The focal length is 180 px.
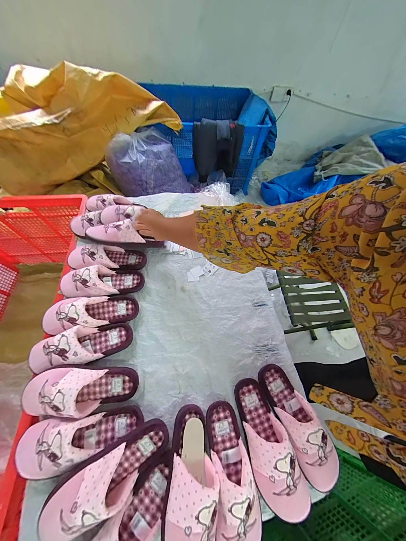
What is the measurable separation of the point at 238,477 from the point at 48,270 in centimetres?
134.8

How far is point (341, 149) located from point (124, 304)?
205.0cm

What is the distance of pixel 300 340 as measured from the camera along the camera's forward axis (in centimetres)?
105.7

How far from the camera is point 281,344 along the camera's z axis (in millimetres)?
538

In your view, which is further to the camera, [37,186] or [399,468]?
[37,186]

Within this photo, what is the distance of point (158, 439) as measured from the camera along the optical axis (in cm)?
39.4

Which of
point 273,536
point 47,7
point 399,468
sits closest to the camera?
point 399,468

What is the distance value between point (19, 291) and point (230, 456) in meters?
1.355

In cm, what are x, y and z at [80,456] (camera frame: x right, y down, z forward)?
(-24.1, 36.7, 35.4)

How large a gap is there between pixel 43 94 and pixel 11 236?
0.711 m

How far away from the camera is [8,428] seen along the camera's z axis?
0.760 meters

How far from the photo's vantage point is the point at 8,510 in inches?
15.14

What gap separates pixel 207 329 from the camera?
0.557 meters

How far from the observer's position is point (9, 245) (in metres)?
0.952

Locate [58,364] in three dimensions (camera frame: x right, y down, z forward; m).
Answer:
(-0.355, 0.231, 0.442)

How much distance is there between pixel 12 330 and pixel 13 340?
5.6cm

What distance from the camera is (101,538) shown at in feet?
1.014

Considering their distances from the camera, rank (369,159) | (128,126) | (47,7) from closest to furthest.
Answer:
1. (128,126)
2. (47,7)
3. (369,159)

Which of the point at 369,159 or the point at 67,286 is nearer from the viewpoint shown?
the point at 67,286

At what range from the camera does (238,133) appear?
44.44 inches

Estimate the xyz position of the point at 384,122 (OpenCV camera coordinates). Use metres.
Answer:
(1.597, -1.306, 1.582)

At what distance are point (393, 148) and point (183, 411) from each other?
2.290m

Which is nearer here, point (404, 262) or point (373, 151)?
point (404, 262)
